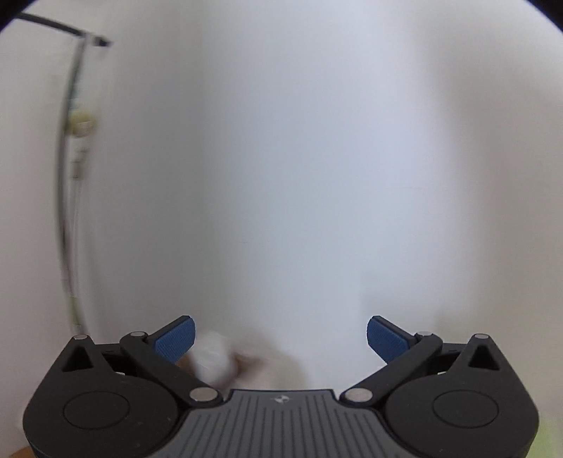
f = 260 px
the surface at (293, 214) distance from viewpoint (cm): 36.5
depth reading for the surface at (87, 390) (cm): 4.7
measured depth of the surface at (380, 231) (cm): 33.3
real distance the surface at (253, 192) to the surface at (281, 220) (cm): 6.1
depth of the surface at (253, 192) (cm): 38.1
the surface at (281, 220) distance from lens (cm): 37.2
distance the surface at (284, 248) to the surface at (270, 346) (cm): 16.0
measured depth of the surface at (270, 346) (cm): 40.3
